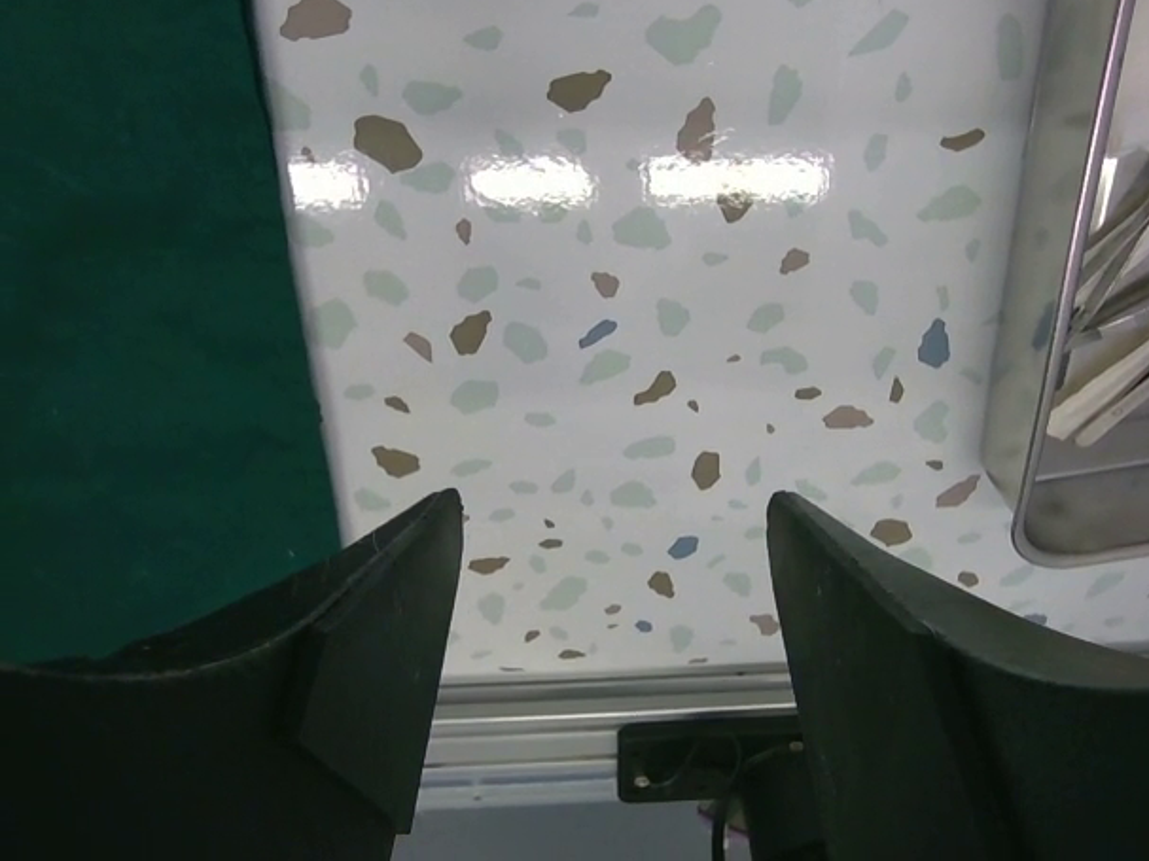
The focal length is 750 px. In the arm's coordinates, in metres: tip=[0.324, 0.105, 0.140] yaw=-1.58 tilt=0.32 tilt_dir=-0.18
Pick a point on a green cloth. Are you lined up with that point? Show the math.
Green cloth: pixel (165, 492)
Spot straight below the gripper: (597, 270)
Gap right in the image: about -0.178 m
Gap up in the image: about -0.091 m
Image right, in the arm's axes = (cos(yaw), sin(yaw)) = (cos(-1.58), sin(-1.58)) = (-0.009, -1.000)
Image up, in the arm's axes = (-sin(yaw), cos(yaw)) = (1.000, -0.009)
Move = gap right * image right + gap up * image up = -0.178 * (-0.009, -1.000) + (-0.091) * (1.000, -0.009) = (-0.089, 0.179) m
New position = tip + move = (0.324, 0.105) + (-0.089, 0.179) = (0.235, 0.284) m
Distance to move = sqrt((-0.089)^2 + 0.179^2) = 0.200 m
Lined up (within 0.02 m)? 0.200 >= 0.02, so no
